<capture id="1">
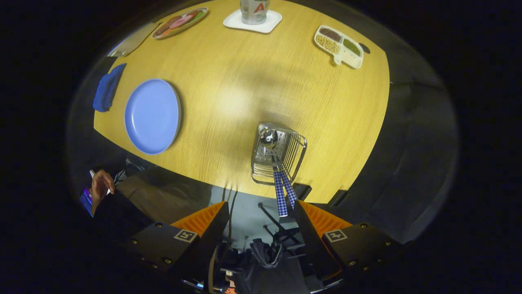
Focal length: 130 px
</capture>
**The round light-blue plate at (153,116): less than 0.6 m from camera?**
Yes

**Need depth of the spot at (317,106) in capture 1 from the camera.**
Roughly 0.286 m.

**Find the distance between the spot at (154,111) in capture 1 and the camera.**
I'd say 0.247 m.

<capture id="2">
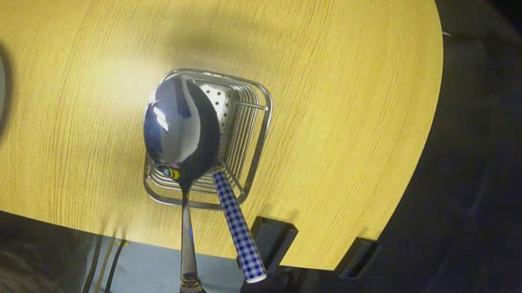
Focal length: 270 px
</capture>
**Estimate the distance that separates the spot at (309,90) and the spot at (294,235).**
Close to 0.200 m.

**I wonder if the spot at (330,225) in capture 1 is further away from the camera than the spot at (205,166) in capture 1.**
No

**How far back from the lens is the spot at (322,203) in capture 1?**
It's roughly 0.439 m from the lens.

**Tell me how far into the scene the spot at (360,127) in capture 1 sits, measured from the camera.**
Somewhere near 0.314 m.

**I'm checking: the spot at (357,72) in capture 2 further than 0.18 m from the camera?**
Yes

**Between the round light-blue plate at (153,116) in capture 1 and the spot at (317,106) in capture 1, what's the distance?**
The distance is about 0.429 m.

